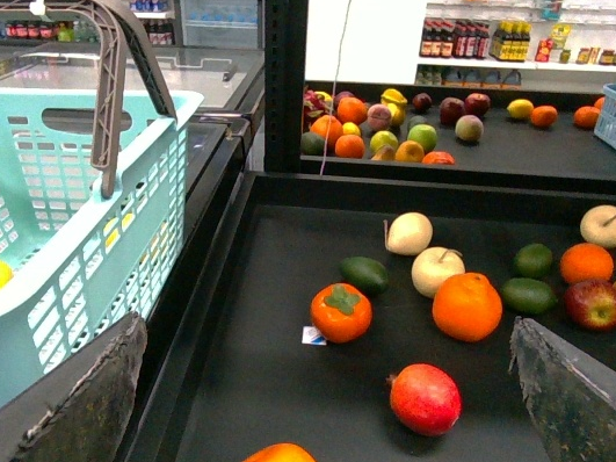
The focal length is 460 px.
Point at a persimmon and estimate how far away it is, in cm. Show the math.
Pixel: (340, 312)
Opposite edges: (322, 288), (360, 335)
Size in the image = √((360 - 322)² + (335 - 288)²) = 60 px
True size ≈ 8.5 cm
Distance = focal length · true size / size in the image = 460 · 8.5 / 60 = 65.2 cm
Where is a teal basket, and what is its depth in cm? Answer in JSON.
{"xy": [56, 181], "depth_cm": 55.2}
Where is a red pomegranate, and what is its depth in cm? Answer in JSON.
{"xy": [425, 399], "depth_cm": 51.3}
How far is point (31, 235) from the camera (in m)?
0.577
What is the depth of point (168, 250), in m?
0.499
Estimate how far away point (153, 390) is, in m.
0.489
